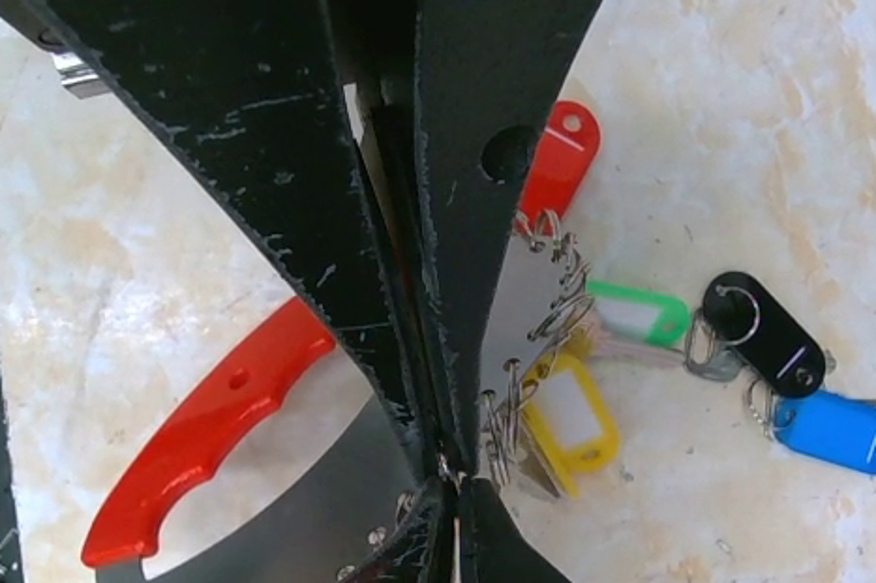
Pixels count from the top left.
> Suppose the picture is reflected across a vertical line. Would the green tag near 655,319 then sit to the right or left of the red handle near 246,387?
Left
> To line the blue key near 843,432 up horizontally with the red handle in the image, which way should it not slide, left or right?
Right
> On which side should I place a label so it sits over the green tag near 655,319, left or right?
Right
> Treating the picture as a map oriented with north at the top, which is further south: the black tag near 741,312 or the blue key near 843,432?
The blue key
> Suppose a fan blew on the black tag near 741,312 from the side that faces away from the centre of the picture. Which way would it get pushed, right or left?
Left
